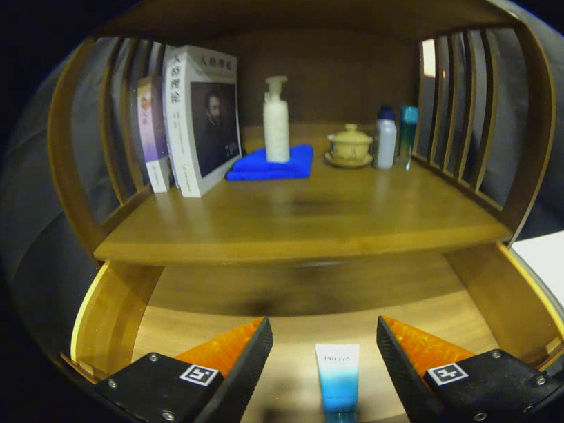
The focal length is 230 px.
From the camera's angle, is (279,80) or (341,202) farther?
(279,80)

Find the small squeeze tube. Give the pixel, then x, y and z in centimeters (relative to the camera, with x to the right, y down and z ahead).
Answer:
(337, 382), at (4.5, 19.2, 15.5)

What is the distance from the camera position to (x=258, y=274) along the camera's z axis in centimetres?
32.1

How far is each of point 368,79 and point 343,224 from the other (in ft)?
1.319

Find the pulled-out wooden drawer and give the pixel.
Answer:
(113, 312)

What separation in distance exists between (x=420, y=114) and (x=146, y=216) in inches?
21.80

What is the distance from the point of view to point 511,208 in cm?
16.9

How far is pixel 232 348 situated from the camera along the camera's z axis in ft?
0.325

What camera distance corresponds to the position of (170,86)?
0.235m

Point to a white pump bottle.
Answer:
(276, 123)

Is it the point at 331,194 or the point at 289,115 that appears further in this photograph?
the point at 289,115

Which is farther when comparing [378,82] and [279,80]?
[378,82]

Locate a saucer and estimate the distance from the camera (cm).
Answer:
[349,163], 37.2 cm

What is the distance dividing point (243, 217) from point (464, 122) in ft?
1.206

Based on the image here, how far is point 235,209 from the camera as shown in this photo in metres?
0.277

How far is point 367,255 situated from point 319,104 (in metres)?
0.398

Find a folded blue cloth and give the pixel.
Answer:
[275, 170]

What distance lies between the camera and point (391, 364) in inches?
3.27

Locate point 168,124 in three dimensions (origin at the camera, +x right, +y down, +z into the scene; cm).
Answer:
(-16.5, -14.0, 26.8)

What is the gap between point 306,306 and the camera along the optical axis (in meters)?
0.260

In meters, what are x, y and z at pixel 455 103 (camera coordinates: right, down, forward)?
(0.275, -0.220, 0.254)

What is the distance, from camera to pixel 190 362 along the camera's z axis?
0.258 ft
